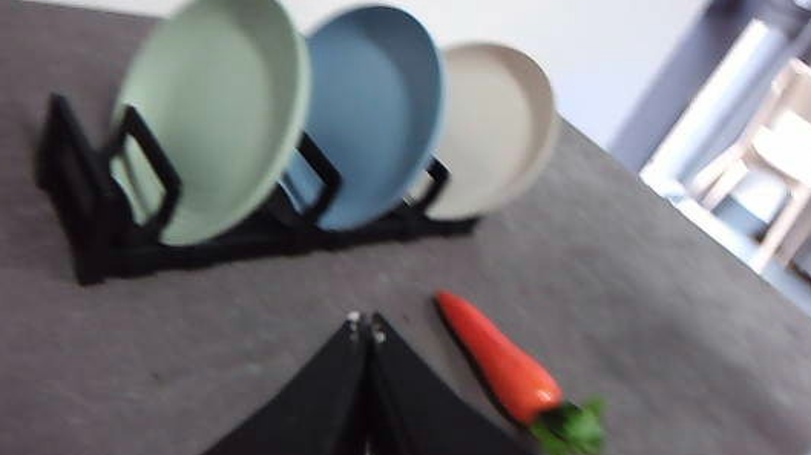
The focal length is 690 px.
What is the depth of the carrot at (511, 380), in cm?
52.9
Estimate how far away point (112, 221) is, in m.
0.464
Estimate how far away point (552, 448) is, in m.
0.500
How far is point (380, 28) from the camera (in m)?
0.625
